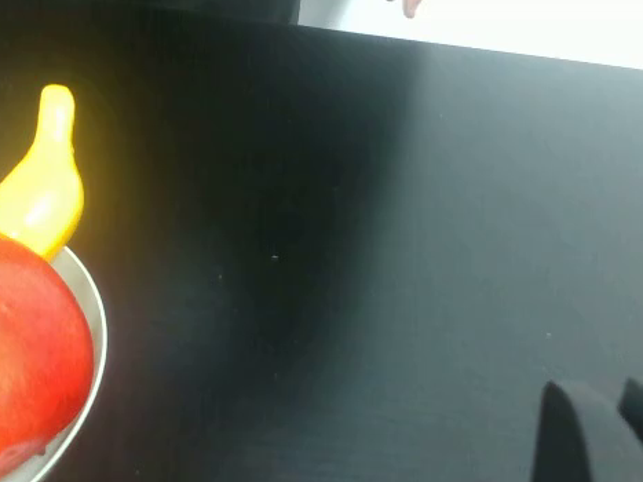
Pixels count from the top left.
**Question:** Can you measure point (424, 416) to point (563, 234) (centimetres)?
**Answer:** 13 cm

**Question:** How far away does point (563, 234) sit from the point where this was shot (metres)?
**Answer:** 0.36 m

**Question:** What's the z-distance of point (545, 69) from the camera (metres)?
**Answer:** 0.47 m

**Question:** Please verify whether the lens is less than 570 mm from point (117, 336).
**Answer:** yep

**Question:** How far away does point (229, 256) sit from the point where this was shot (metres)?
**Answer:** 0.31 m

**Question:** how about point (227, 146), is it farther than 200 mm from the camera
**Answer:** yep

